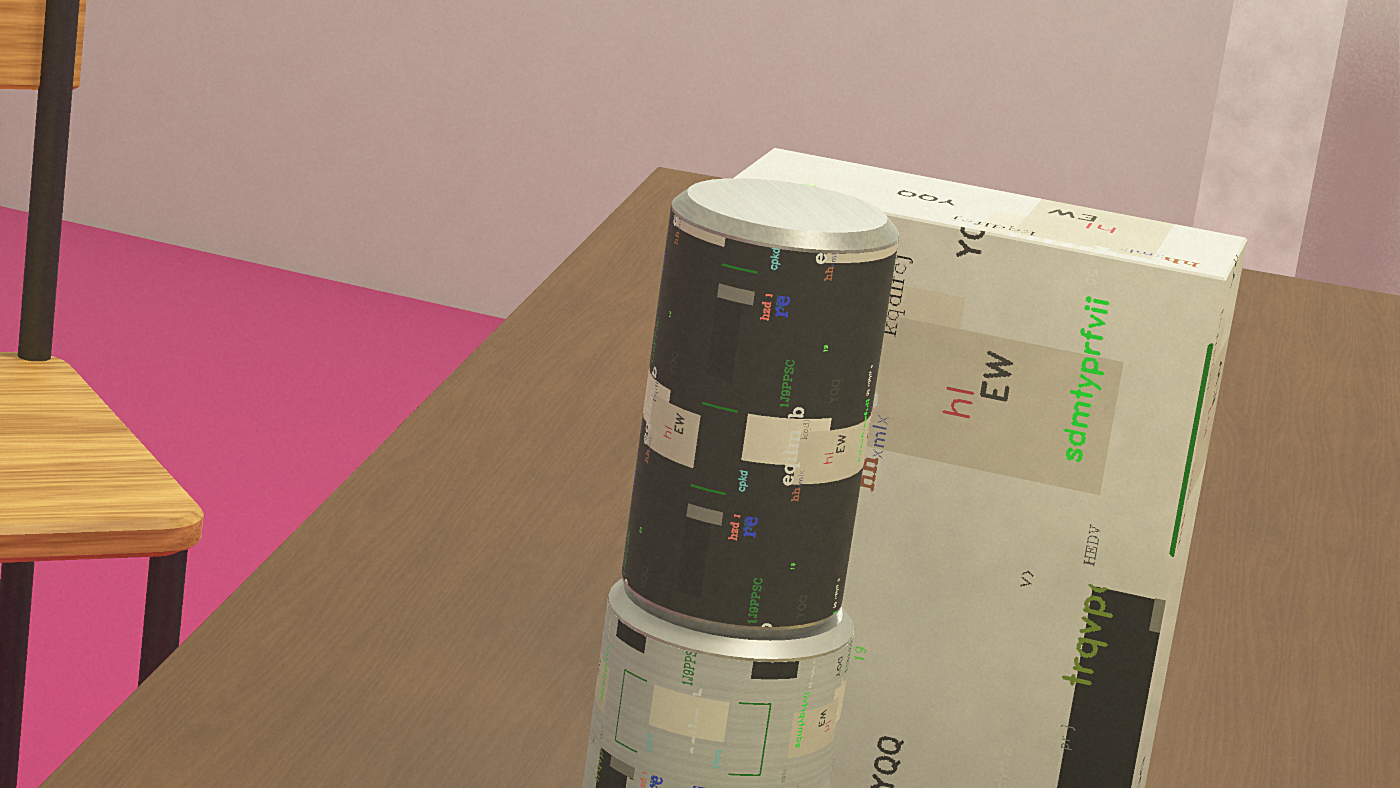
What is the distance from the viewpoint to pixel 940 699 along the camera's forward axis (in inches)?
43.43

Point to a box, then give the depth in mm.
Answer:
(1023, 482), 1077 mm

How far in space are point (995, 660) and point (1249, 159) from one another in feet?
8.673

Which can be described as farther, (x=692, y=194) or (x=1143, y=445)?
(x=1143, y=445)

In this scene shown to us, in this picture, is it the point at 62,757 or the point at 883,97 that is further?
the point at 883,97

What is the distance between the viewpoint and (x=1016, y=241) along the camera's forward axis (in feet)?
3.470

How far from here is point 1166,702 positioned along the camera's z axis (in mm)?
1264

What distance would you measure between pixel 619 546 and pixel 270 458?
2760 millimetres

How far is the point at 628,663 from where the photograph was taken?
3.186 ft

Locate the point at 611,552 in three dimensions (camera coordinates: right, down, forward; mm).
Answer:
(-36, 64, 1341)

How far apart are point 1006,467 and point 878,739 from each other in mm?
106

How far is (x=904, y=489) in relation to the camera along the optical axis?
108.8cm

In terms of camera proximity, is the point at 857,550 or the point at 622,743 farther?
the point at 857,550

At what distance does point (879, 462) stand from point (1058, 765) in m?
0.117

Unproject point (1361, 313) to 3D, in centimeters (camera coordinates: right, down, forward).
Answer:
(37.7, -4.6, 189.5)

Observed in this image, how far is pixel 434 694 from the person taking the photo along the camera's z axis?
1175 millimetres

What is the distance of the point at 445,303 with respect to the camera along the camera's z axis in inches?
189.80

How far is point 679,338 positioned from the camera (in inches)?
37.12
